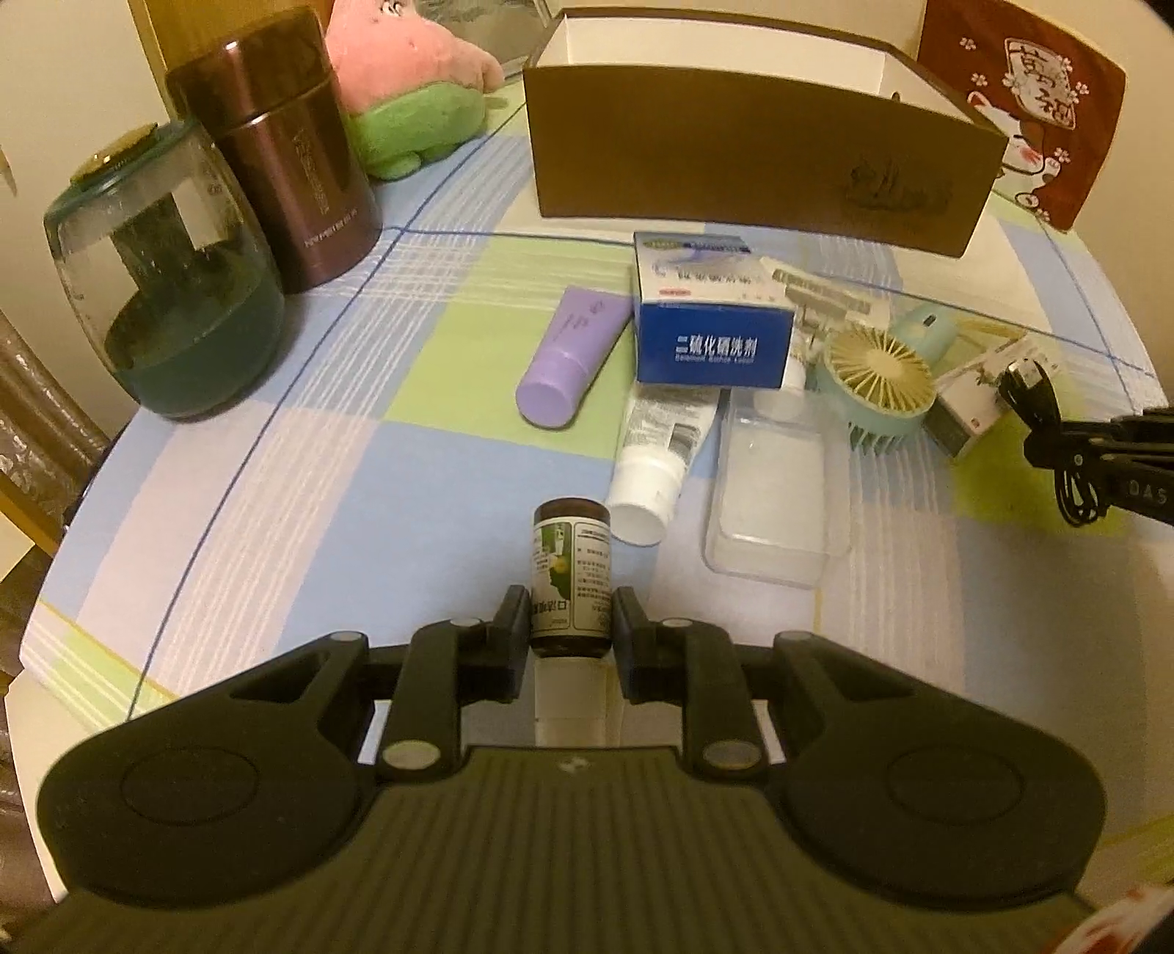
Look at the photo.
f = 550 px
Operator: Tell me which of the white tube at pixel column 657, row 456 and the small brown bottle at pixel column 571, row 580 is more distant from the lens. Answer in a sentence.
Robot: Of the white tube at pixel column 657, row 456 and the small brown bottle at pixel column 571, row 580, the camera is farther from the white tube.
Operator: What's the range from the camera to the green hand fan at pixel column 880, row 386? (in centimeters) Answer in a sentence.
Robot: From the viewpoint of this photo, the green hand fan at pixel column 880, row 386 is 22.6 cm away.
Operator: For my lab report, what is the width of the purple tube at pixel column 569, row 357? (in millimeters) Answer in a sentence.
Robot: A grasp on the purple tube at pixel column 569, row 357 requires a jaw opening of about 32 mm.
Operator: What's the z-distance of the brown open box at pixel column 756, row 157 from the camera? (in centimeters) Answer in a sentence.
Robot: The distance between the lens and the brown open box at pixel column 756, row 157 is 30.6 cm.
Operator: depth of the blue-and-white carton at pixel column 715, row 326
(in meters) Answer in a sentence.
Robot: Seen from the camera, the blue-and-white carton at pixel column 715, row 326 lies at a depth of 0.210 m.
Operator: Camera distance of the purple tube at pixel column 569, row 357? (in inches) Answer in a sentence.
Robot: Looking through the camera, the purple tube at pixel column 569, row 357 is about 10.0 in away.
